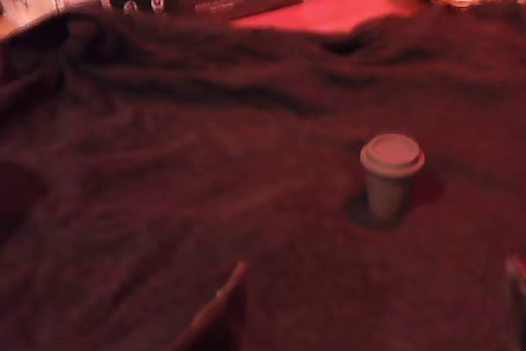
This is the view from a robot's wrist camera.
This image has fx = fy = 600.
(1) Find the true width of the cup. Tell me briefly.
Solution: Somewhere near 2.8 centimetres.
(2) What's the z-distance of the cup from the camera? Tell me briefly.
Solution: About 33.1 centimetres from the camera.
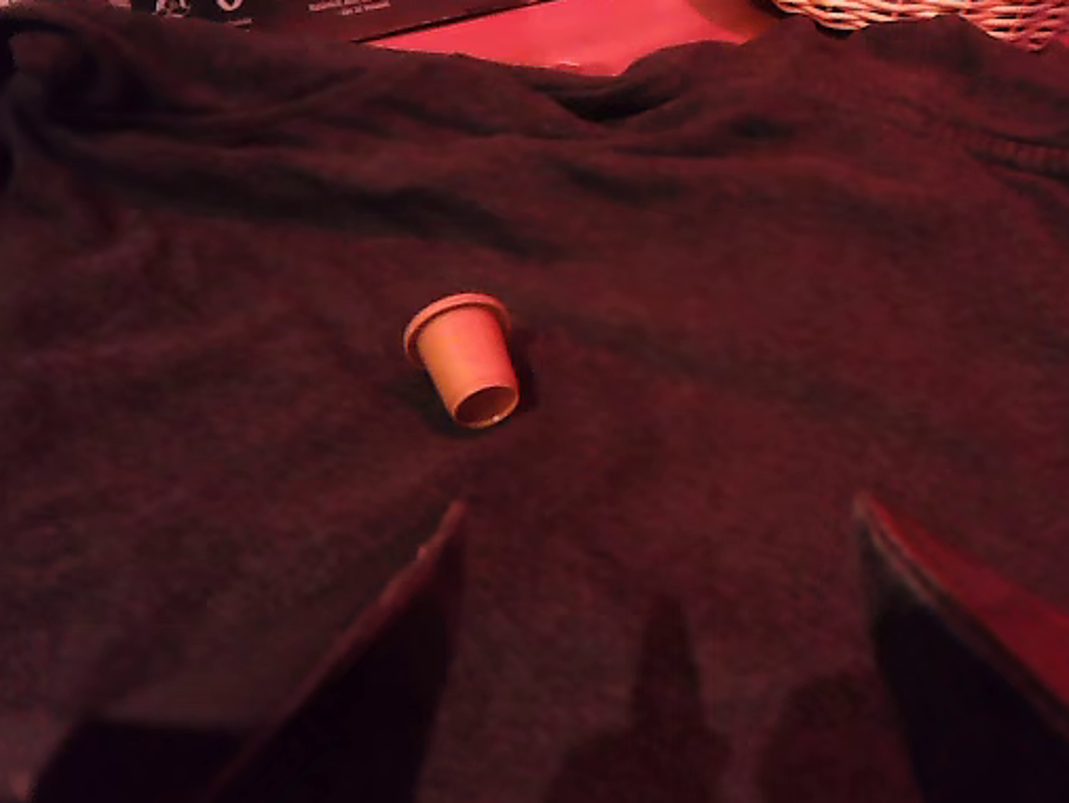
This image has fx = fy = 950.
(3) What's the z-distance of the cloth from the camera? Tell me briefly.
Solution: About 32.2 centimetres from the camera.
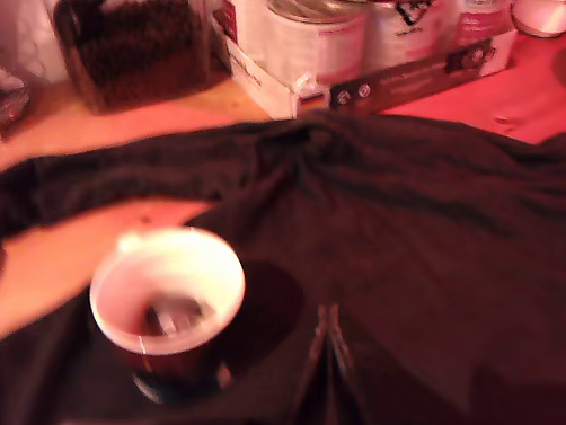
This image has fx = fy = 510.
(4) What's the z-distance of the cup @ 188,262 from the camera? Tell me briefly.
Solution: About 31.7 centimetres from the camera.
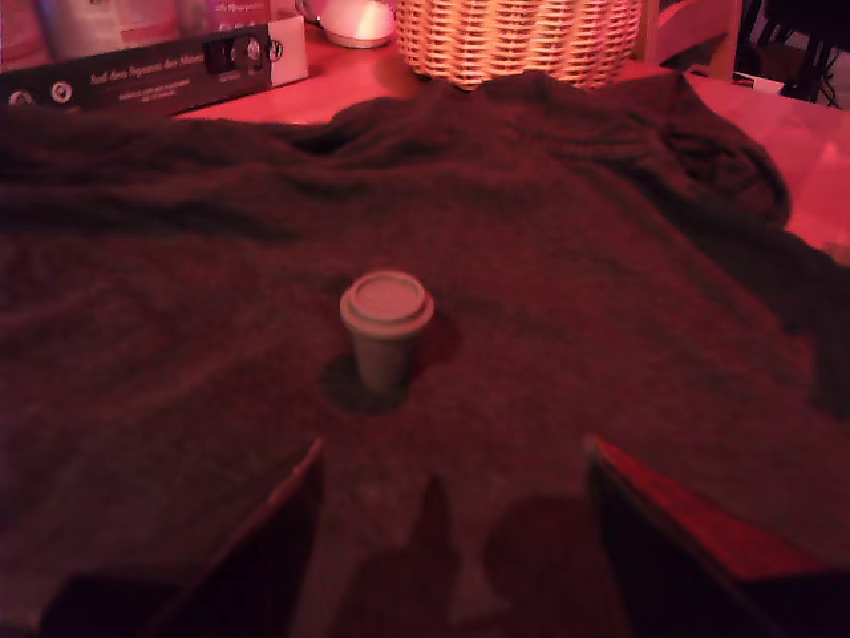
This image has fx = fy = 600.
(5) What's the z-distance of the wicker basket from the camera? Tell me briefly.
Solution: About 51.2 centimetres from the camera.
